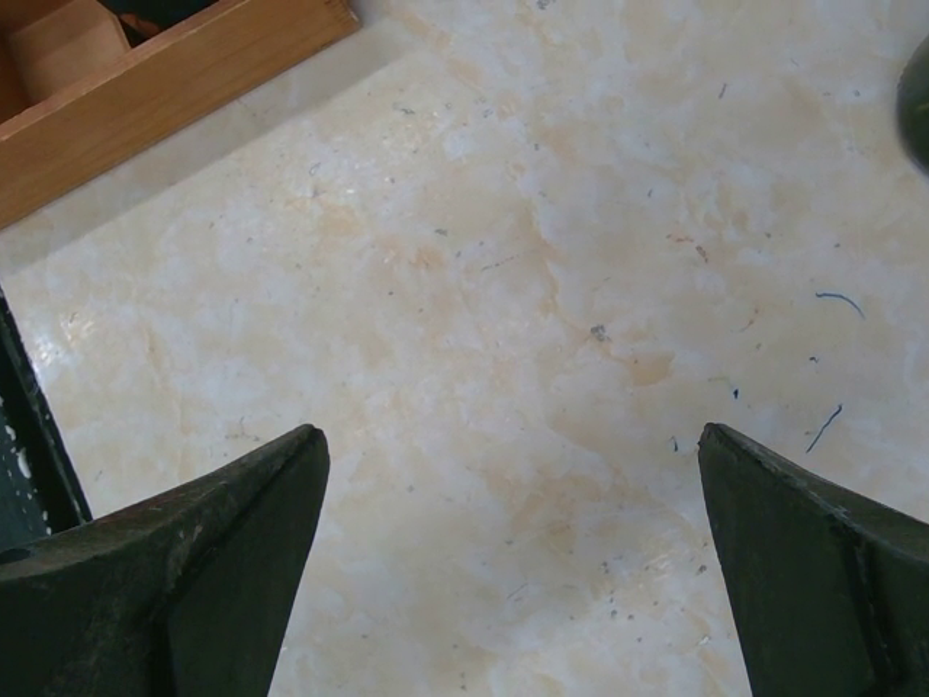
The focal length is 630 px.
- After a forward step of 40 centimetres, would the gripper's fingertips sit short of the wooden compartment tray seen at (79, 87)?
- No.
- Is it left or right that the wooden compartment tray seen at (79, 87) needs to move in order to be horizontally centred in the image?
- Right.
